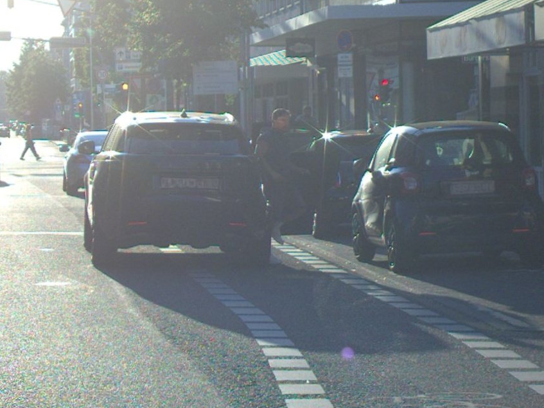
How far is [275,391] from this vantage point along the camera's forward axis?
12.9 m

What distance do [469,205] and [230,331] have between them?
6.64 m

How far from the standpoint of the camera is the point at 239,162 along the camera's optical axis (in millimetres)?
22829

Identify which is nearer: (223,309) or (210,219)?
(223,309)

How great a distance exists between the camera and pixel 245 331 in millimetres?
16798

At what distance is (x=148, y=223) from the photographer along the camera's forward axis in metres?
22.7

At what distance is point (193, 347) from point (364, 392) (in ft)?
8.86

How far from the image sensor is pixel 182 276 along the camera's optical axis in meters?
22.3

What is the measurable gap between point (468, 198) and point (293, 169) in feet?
7.53

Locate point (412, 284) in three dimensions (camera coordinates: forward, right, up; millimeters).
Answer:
(22012, 1390, -794)

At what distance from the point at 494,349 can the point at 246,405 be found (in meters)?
3.74

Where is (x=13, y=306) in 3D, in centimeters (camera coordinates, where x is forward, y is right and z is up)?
(1860, -219, -86)

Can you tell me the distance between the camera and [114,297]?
19.5m

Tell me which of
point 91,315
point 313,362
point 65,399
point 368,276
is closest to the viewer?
point 65,399

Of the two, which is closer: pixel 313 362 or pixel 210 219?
pixel 313 362

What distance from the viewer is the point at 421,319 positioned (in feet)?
59.2

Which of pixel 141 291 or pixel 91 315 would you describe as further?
pixel 141 291

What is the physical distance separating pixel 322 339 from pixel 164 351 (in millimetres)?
1497

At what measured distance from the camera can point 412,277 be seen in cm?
2276

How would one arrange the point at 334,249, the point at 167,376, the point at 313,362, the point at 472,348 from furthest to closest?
the point at 334,249
the point at 472,348
the point at 313,362
the point at 167,376

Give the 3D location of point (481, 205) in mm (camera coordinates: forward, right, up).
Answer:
(22912, 2160, -18)

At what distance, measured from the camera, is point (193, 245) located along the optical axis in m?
23.8

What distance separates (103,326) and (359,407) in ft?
16.0
